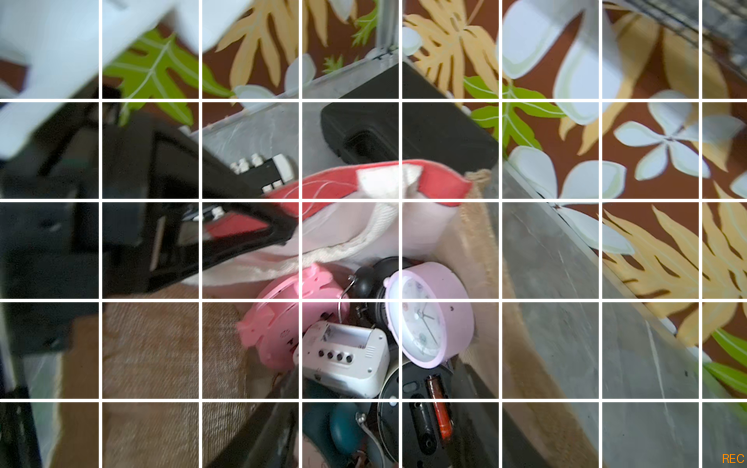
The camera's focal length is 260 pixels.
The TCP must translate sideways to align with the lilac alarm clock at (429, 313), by 5.1 centimetres right.
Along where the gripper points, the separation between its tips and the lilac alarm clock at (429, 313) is 12.1 centimetres.
